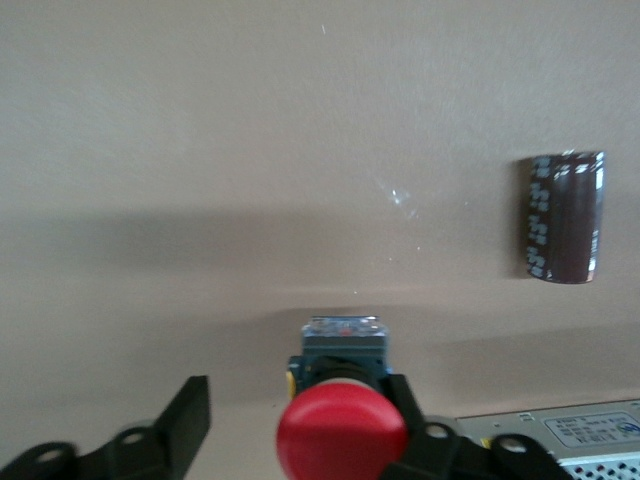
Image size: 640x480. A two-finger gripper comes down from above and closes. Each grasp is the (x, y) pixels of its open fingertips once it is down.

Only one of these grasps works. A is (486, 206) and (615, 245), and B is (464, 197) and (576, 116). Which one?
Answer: A

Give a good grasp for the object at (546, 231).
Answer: [[541, 138], [560, 286]]

